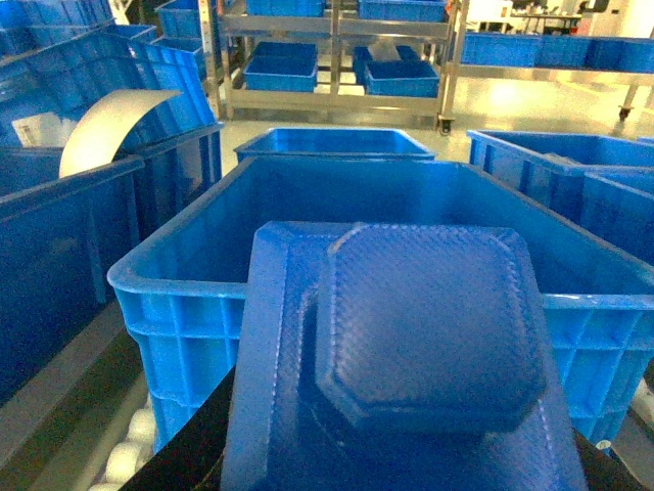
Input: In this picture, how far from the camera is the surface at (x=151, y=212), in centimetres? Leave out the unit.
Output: 63.7
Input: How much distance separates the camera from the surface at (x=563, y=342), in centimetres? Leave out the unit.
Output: 22.8
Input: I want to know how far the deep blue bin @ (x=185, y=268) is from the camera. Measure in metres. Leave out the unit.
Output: 0.305
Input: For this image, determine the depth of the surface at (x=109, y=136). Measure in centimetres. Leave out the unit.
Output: 51.9
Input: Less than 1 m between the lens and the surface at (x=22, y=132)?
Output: yes
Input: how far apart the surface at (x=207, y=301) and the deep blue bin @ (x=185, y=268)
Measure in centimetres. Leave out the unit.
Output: 10.5
